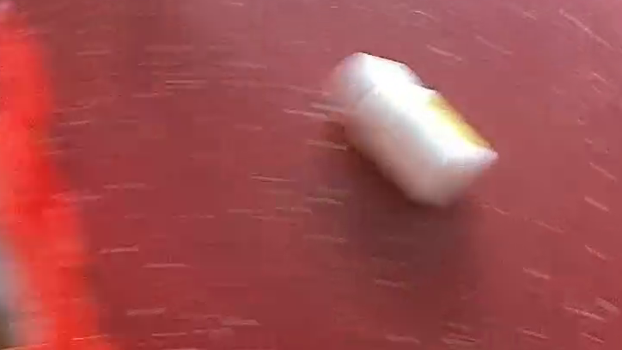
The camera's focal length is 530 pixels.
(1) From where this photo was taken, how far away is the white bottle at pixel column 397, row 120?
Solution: 20.6 cm
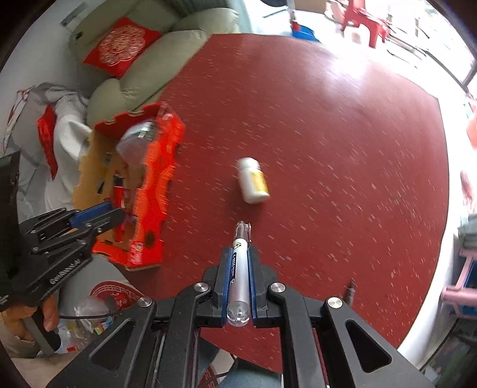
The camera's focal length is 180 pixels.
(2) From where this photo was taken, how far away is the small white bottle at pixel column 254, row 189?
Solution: 25.9 cm
